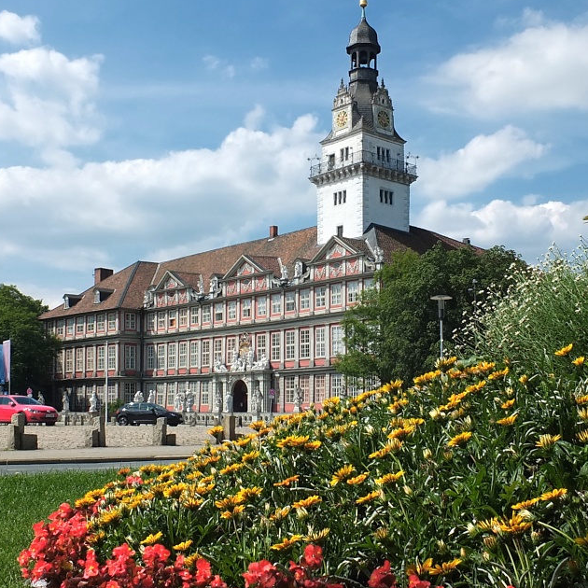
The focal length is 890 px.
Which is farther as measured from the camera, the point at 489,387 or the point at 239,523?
the point at 489,387

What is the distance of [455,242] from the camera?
72027mm

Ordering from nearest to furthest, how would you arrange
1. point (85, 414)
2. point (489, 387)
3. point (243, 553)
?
point (243, 553), point (489, 387), point (85, 414)

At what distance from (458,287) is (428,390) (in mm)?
37640

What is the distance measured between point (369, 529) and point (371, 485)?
1.56 feet

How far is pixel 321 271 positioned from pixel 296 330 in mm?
5495

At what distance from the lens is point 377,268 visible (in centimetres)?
6143

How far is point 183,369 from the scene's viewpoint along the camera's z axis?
79968mm

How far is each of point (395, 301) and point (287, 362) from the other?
2423cm

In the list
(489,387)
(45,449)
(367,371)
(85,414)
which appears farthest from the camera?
(85,414)

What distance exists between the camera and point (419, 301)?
45275 millimetres

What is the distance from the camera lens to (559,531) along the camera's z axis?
14.5 feet

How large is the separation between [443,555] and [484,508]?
34 cm

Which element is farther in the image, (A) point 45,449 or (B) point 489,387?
(A) point 45,449

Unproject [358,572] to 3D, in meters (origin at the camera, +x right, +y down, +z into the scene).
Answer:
(0.38, 1.61, 5.17)

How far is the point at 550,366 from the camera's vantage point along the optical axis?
7649mm

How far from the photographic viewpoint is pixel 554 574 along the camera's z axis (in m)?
4.21

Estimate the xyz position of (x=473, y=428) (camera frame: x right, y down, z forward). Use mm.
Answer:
(1201, 901, 5950)

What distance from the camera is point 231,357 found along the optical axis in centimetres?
7537

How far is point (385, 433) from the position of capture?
656 cm

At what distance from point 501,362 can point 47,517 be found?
542cm

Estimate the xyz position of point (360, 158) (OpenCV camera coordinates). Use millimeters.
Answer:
(4939, -10050, 65866)

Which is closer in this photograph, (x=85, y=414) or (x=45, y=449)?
(x=45, y=449)
